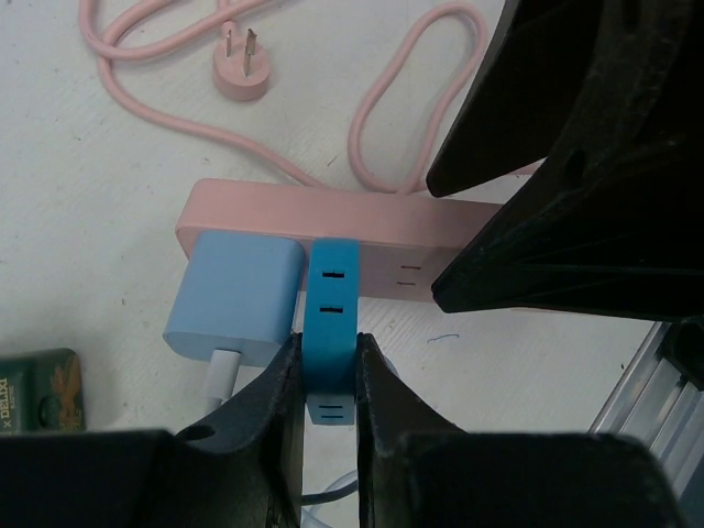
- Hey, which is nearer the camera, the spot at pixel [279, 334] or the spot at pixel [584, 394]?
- The spot at pixel [279, 334]
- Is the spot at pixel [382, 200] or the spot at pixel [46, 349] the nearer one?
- The spot at pixel [382, 200]
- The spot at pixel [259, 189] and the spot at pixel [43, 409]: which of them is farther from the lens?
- The spot at pixel [43, 409]
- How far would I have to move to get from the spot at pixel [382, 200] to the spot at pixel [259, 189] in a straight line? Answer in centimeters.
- 4.8 centimetres
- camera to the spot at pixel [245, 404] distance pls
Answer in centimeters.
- 8.6 centimetres
